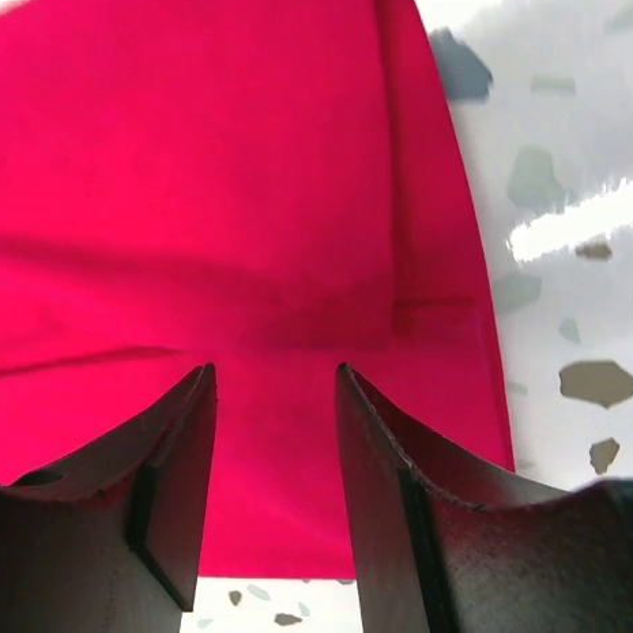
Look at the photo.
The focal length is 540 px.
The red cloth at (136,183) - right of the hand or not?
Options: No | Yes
No
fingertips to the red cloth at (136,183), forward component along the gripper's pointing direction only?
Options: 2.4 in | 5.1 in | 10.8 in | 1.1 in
2.4 in
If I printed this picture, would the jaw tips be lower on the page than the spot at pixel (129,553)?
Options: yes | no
no
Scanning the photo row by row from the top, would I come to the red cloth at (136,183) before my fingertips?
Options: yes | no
yes
